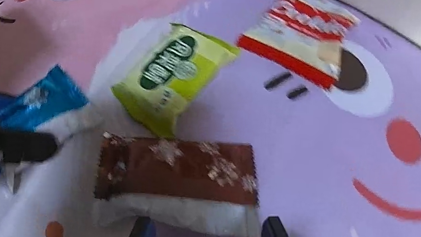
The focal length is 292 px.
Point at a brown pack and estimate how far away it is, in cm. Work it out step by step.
Position in the image: (178, 172)
Edges: (96, 178), (258, 192)
Size in the image = sqrt((258 - 96)**2 + (192 - 178)**2) = 163 px
Physical size ~ 8.1 cm
Depth = focal length * physical size / size in the image = 292 * 8.1 / 163 = 14.5 cm
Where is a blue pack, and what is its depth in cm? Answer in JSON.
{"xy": [43, 101], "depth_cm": 14.3}
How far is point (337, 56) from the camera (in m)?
0.168
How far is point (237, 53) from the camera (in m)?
0.174
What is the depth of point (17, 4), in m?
0.223
